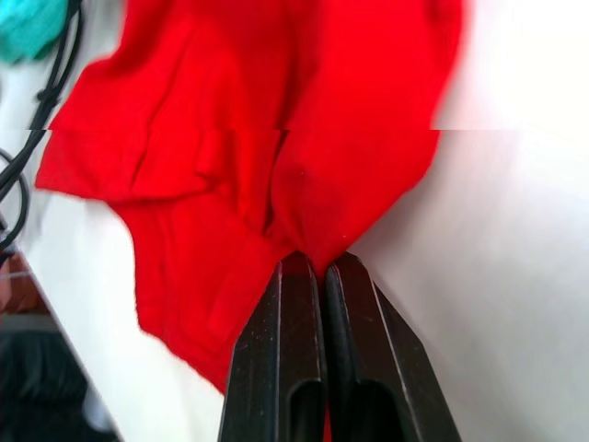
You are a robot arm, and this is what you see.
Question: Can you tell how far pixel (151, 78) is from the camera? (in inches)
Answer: 7.2 inches.

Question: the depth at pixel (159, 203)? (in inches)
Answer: 6.2 inches.

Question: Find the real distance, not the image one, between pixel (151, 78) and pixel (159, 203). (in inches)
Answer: 2.8 inches.

